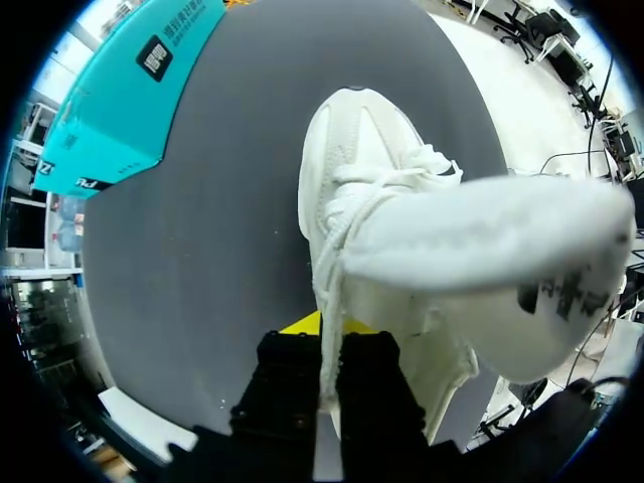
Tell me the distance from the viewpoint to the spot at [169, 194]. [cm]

approx. 18.6 cm

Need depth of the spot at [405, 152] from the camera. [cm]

approx. 11.8 cm

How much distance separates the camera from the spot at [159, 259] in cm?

approx. 18.3 cm

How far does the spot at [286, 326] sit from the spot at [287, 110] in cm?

approx. 20.7 cm

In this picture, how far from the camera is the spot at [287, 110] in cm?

approx. 18.3 cm

